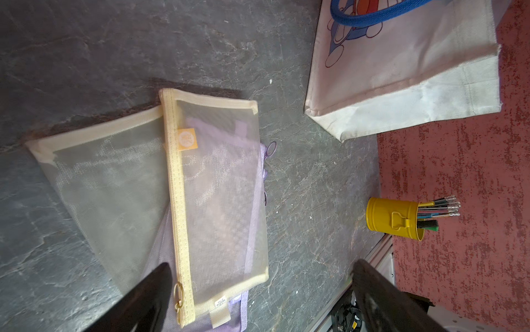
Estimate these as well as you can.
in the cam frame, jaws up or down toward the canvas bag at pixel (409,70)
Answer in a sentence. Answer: Go up.
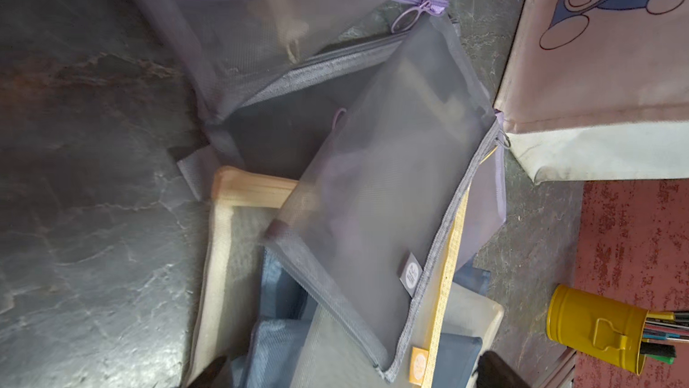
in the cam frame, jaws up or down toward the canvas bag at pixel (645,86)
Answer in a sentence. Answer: Go up.
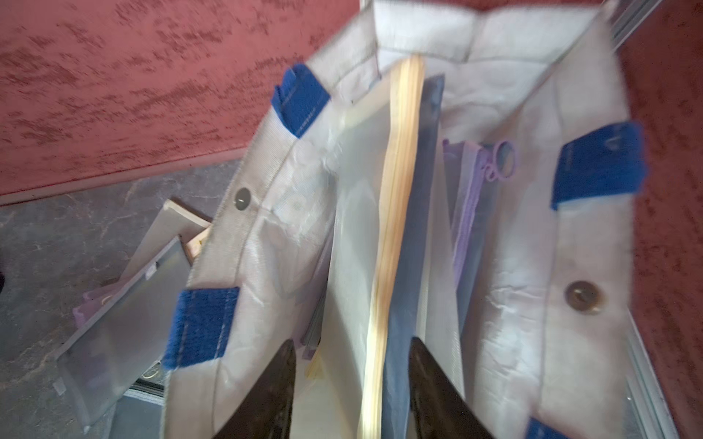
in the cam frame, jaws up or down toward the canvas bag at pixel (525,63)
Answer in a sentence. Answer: Go up.
